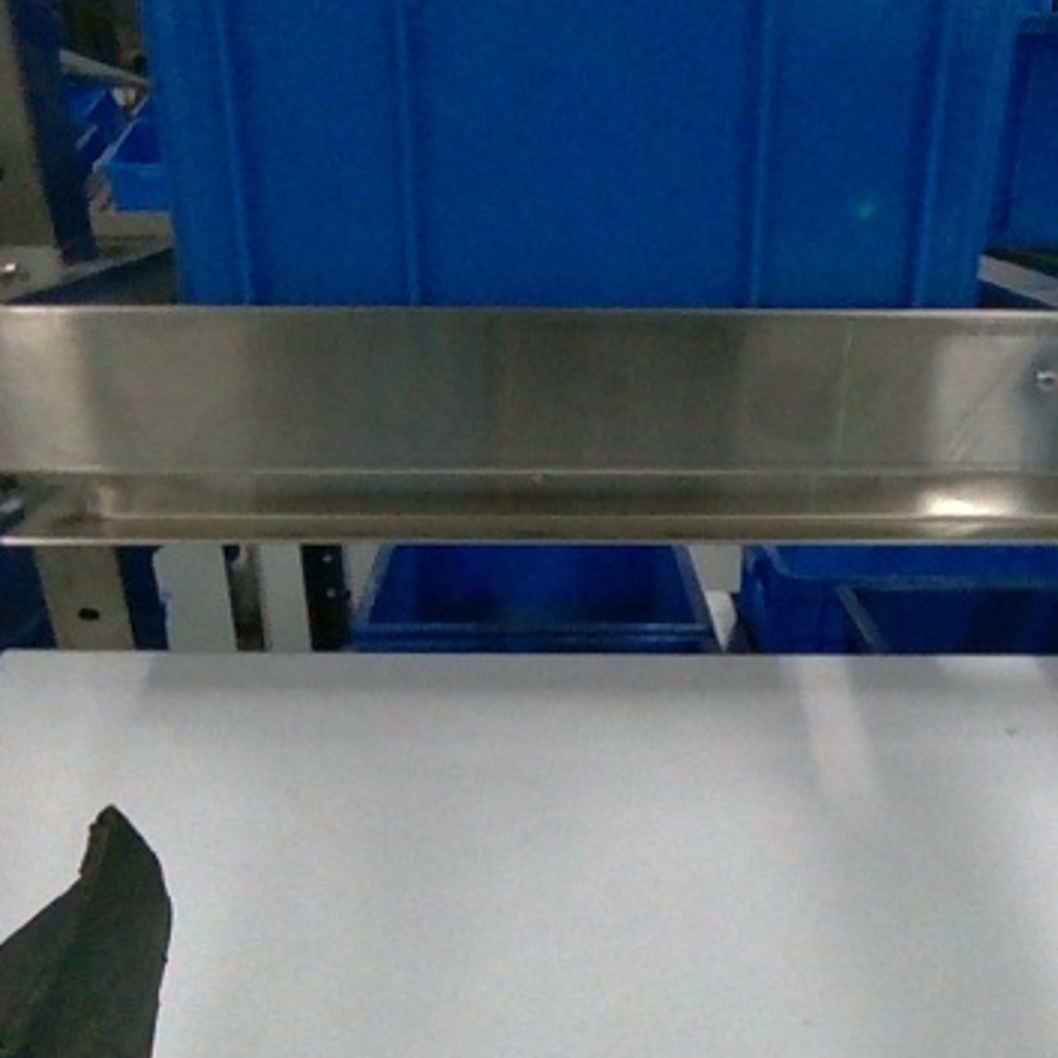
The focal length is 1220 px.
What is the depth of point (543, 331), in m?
0.483
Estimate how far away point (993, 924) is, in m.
0.444
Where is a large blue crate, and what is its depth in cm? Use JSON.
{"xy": [445, 91], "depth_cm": 46.2}
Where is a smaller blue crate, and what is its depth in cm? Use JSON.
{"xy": [439, 597], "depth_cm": 159.8}
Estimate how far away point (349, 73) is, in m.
0.460
